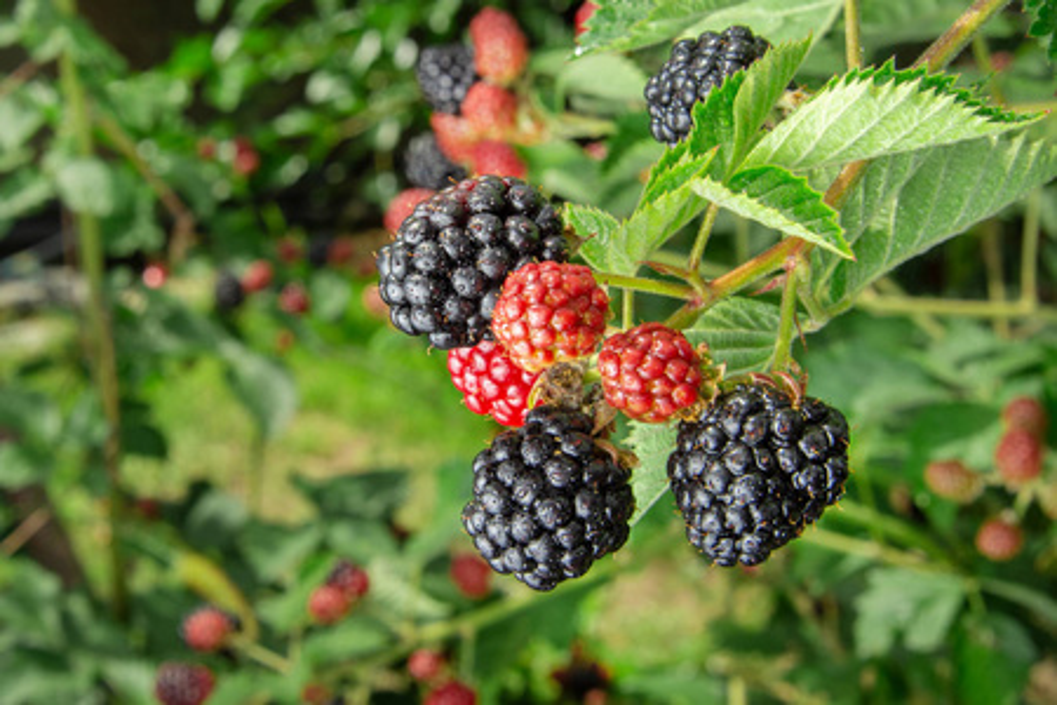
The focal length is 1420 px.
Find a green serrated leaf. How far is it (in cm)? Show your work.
Position in the image: (879, 121)
Edge pixels: (748, 156), (1039, 116)
Size in the image = √((1039 - 748)² + (156 - 116)²) = 294 px
Real size ≈ 3.4 cm
Distance = focal length × real size / size in the image = 1420 × 3.4 / 294 = 16.4 cm
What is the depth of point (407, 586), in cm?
35.4
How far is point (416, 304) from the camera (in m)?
0.185
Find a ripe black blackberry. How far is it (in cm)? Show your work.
Position in the image: (463, 257)
Edge pixels: (393, 323), (536, 191)
Size in the image = √((536 - 393)² + (323 - 191)²) = 195 px
Real size ≈ 2.5 cm
Distance = focal length × real size / size in the image = 1420 × 2.5 / 195 = 18.2 cm
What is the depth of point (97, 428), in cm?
38.9
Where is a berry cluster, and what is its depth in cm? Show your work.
Position in the image: (473, 102)
Edge pixels: (442, 186), (496, 10)
Size in the image = √((496 - 442)² + (186 - 10)²) = 184 px
Real size ≈ 3.8 cm
Distance = focal length × real size / size in the image = 1420 × 3.8 / 184 = 29.3 cm
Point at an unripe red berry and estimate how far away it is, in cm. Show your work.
Position in the image: (550, 313)
Edge pixels: (496, 339), (602, 290)
Size in the image = √((602 - 496)² + (339 - 290)²) = 117 px
Real size ≈ 1.5 cm
Distance = focal length × real size / size in the image = 1420 × 1.5 / 117 = 18.2 cm
